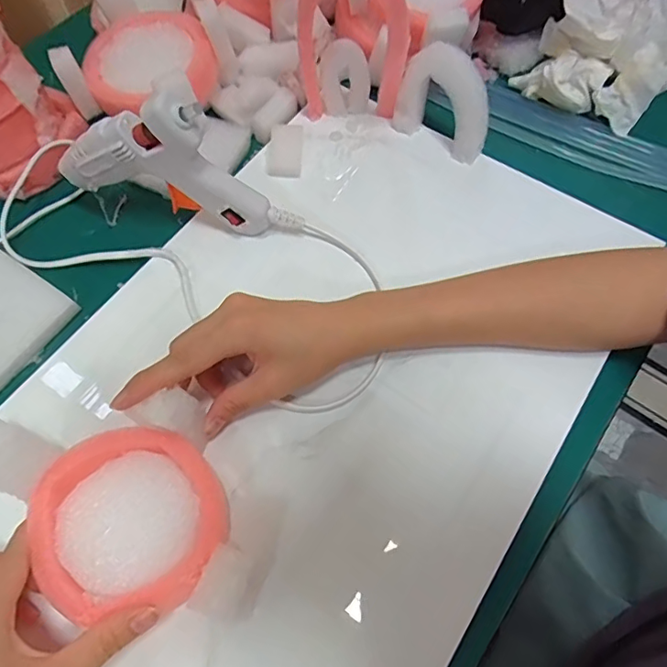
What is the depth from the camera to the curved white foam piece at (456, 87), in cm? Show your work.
Edge pixels: (440, 41), (410, 134)
Physical span across the line of sight ≈ 7.5 cm
Span in pixels = √((440 - 410)² + (134 - 41)²) = 98 px
Focal length ≈ 520 px
Depth = focal length × physical span / span in pixels = 520 × 7.5 / 98 = 39.8 cm
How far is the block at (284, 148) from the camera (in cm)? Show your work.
Edge pixels: (284, 124), (284, 177)
Physical span across the line of sight ≈ 4.2 cm
Span in pixels = 177 - 124 = 53 px
Depth = focal length × physical span / span in pixels = 520 × 4.2 / 53 = 41.2 cm
